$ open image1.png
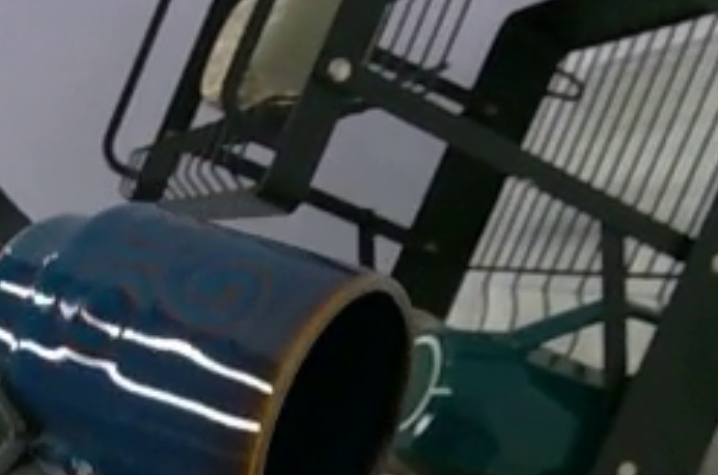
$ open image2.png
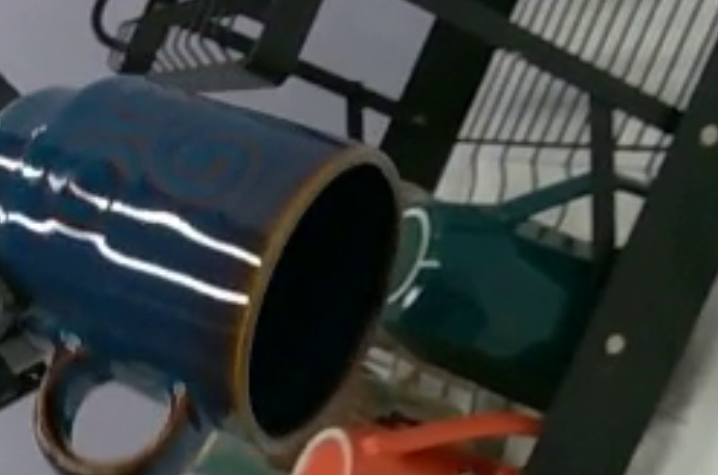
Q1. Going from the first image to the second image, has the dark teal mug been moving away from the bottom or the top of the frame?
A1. the bottom

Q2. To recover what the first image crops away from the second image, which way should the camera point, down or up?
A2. down

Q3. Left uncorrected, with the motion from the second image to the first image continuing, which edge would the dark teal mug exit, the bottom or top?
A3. bottom

